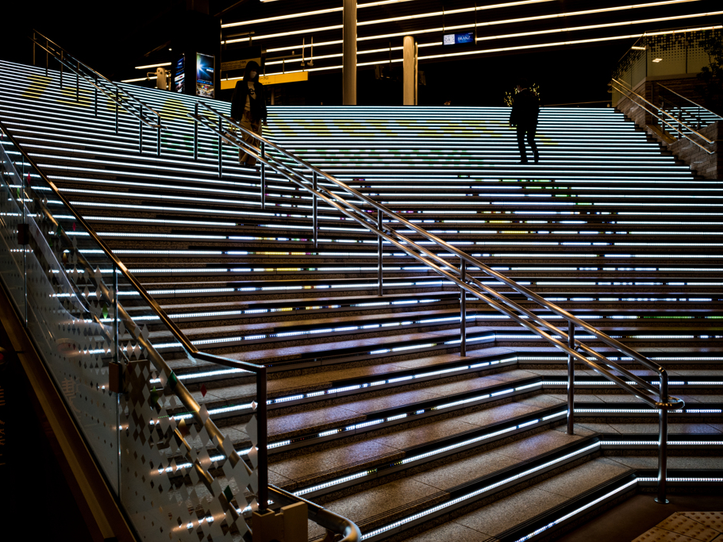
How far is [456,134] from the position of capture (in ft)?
40.5

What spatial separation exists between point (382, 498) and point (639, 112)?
39.9ft

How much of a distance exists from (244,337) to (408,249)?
71.9 inches

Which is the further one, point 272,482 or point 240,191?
point 240,191

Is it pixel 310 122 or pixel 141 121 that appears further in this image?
pixel 310 122

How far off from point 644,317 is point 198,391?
5.80 m

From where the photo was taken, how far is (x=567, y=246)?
25.4ft

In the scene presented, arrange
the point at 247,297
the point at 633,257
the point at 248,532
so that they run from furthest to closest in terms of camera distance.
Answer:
1. the point at 633,257
2. the point at 247,297
3. the point at 248,532

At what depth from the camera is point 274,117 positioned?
13.8m

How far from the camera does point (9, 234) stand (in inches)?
183

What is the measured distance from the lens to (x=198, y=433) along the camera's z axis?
7.61ft

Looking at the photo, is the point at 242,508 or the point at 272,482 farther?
the point at 272,482

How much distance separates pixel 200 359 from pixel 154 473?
29.3 inches

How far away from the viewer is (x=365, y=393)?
462 centimetres

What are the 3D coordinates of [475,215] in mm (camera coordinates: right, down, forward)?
(1678, -815, 8354)

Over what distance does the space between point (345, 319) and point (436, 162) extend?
558 cm

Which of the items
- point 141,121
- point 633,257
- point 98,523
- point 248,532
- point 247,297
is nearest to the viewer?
point 248,532

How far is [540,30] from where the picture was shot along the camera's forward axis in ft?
70.0

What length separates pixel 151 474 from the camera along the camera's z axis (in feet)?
8.97

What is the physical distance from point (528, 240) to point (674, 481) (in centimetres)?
410

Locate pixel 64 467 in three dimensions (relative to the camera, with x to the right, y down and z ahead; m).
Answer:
(-1.92, 1.27, 3.76)

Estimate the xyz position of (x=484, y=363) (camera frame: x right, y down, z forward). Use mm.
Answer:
(1197, 895, 5534)

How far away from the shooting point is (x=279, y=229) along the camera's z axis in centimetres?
722
